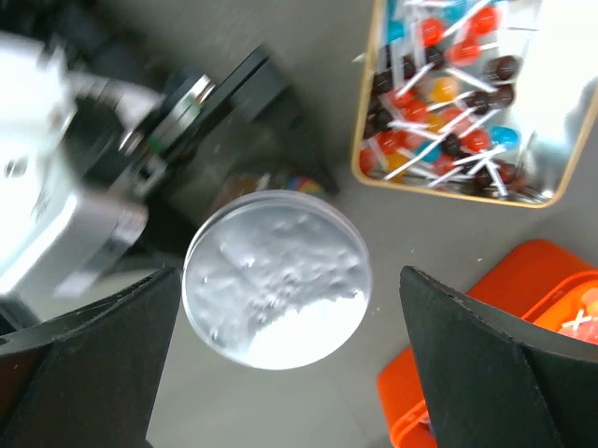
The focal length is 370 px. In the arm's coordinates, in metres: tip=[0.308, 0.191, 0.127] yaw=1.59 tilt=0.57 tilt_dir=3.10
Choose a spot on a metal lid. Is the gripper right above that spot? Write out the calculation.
Metal lid: pixel (277, 277)
Spot straight below the gripper: (289, 263)
Offset right in the image ≈ -0.006 m
Offset up in the image ≈ -0.007 m
Image right, in the arm's axes = (cos(yaw), sin(yaw)) = (cos(1.59), sin(1.59)) = (-0.019, 1.000)
Image up, in the arm's axes = (-sin(yaw), cos(yaw)) = (-1.000, -0.019)
Move = offset right · image right + offset up · image up = -0.006 · (-0.019, 1.000) + (-0.007) · (-1.000, -0.019) = (0.007, -0.006) m
Goal = tip + move = (0.308, 0.191) + (0.007, -0.006) = (0.315, 0.185) m
Length of the move = √(0.007² + (-0.006)²) = 0.009 m
Lined up (within 0.02 m)? 0.009 < 0.02, so yes
